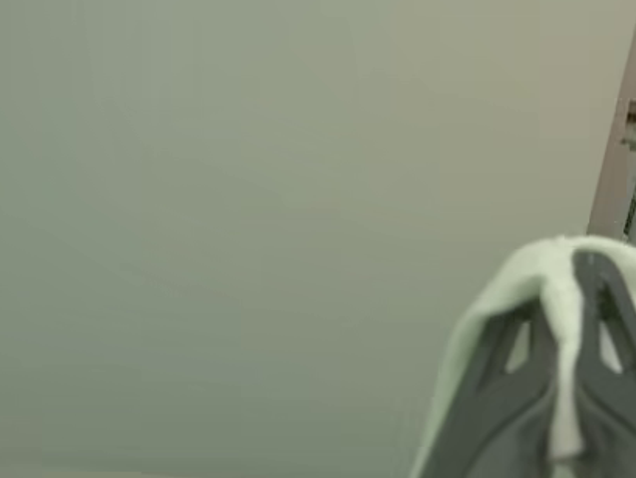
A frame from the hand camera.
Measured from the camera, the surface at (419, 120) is 55.6 centimetres away.
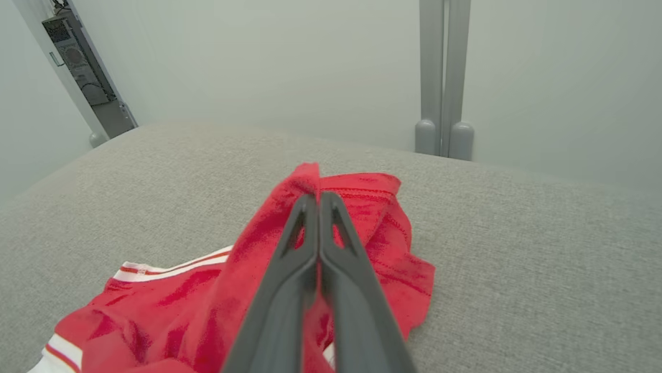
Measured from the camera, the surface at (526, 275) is 24.7 centimetres away.
